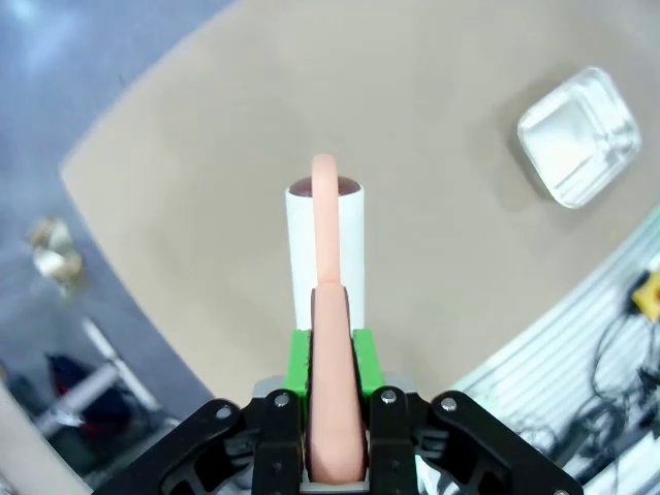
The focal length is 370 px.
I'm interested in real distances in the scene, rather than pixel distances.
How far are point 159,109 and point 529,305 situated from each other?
56.2cm

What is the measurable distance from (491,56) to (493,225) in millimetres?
226

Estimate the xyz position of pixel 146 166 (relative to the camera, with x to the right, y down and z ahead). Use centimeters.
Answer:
(-24.6, -10.8, 45.4)

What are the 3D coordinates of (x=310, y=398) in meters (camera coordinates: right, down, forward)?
(-0.006, 0.049, 0.115)

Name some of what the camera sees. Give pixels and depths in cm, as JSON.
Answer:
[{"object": "white roll", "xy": [351, 247], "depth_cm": 19.6}]

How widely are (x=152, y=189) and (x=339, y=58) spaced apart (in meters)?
0.29

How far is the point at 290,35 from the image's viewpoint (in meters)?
0.43

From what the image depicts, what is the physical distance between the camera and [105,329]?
4.595ft

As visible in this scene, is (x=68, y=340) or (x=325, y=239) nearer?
(x=325, y=239)

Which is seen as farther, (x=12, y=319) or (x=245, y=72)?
(x=12, y=319)

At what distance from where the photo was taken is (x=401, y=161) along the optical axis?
0.44 m

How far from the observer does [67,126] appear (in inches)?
52.00

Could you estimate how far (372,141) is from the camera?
440 millimetres

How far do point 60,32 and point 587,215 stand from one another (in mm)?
2119

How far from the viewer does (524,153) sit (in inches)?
16.98

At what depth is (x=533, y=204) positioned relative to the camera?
439mm

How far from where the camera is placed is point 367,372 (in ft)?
0.39

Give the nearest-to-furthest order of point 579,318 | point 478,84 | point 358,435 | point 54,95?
point 358,435 < point 478,84 < point 579,318 < point 54,95
